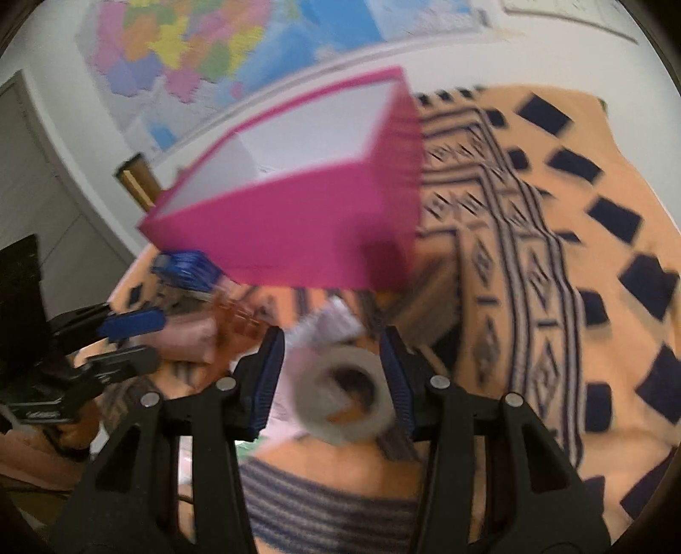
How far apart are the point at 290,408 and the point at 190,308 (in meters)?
0.200

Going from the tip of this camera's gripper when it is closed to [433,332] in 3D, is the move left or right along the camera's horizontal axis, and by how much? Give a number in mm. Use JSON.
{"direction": "right", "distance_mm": 63}

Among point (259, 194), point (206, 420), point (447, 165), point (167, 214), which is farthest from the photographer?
point (447, 165)

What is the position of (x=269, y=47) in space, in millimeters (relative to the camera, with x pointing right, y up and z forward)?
(-97, 350, 297)

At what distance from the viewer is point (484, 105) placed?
0.770ft

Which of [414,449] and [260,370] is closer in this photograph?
[260,370]

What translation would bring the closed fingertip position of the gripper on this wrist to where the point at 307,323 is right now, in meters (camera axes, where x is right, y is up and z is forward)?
(-0.017, -0.002, 0.051)

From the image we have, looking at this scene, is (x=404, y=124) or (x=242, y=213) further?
(x=404, y=124)

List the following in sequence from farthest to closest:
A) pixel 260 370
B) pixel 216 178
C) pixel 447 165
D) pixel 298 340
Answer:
pixel 216 178
pixel 447 165
pixel 298 340
pixel 260 370

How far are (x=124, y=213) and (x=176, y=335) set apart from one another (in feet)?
4.121

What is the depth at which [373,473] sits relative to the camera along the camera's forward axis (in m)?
0.106

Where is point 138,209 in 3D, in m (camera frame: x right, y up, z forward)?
(-0.863, 0.265, 0.929)

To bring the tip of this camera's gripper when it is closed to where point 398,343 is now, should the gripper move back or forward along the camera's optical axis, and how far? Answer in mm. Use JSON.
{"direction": "back", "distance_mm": 30}

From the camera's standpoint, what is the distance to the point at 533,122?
0.203 metres

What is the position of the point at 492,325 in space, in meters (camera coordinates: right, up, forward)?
(0.098, -0.035, 0.134)

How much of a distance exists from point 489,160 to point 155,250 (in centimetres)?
60.9

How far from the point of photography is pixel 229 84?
14.55 inches

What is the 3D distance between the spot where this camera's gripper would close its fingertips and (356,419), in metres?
0.053

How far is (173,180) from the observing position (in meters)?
0.653

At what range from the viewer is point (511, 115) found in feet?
0.716

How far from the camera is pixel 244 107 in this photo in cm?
40.6

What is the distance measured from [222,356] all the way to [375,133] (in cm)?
18.9

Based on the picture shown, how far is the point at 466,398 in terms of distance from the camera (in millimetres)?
64

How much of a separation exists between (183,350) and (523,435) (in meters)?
0.253

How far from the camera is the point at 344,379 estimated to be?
154 millimetres

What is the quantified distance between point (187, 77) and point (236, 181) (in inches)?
11.08
